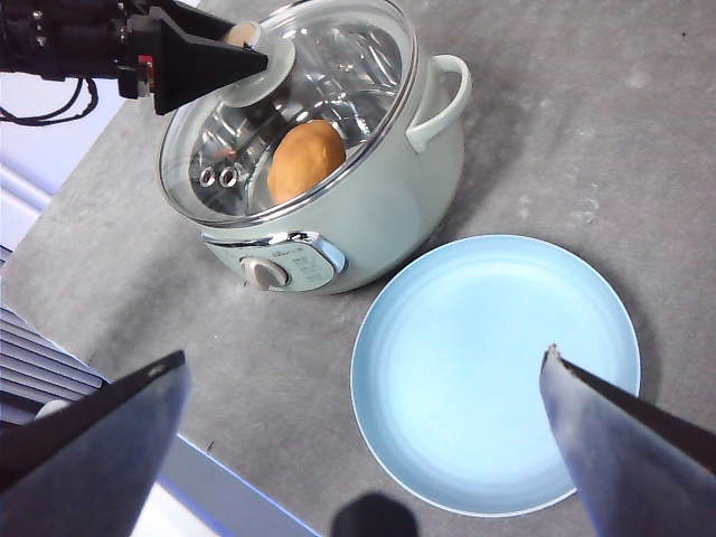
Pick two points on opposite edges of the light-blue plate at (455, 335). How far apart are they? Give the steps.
True size ~ 19.9 cm
Opposite edges: (412, 491), (567, 252)
Size in the image = sqrt((567 - 412)**2 + (491 - 252)**2) = 285 px
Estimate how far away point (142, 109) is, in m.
0.804
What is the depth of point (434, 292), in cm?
41.1
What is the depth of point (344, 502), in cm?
37.2
